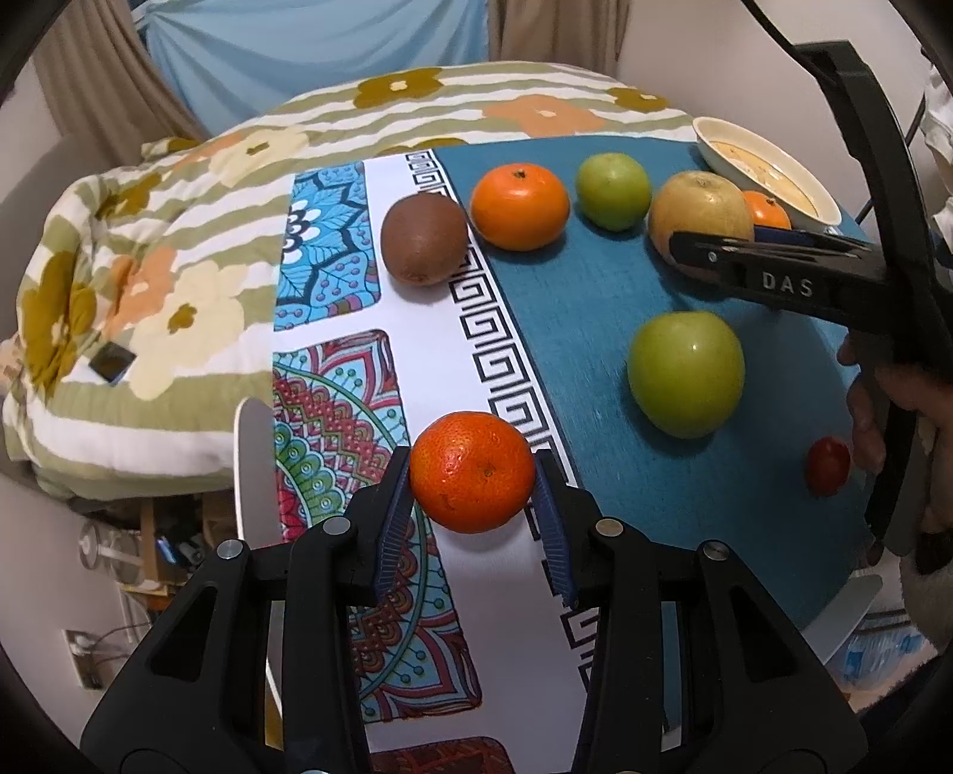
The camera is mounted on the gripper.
Suppose the larger green apple located at (687, 373) gets towed away from the kiwi located at (424, 239). Which side of the larger green apple located at (687, 373) is at the front, right or left? Answer: right
From the camera's perspective, is 'to the left of the yellow pear located at (700, 209)' a wrong description of where the mandarin located at (472, 471) is? Answer: no
If this photo were flipped horizontally, left to right, would the kiwi located at (424, 239) be on the left or right side of the larger green apple located at (687, 373)? Answer: right
If a photographer sorted just the mandarin located at (472, 471) and the yellow pear located at (700, 209) into near and far layers, would the mandarin located at (472, 471) go in the foreground or the background? Answer: the foreground
With a barrier placed midway between the mandarin located at (472, 471) and the yellow pear located at (700, 209), which side of it in the image, left or right, would the arm reach to grab the yellow pear located at (700, 209)? Answer: right
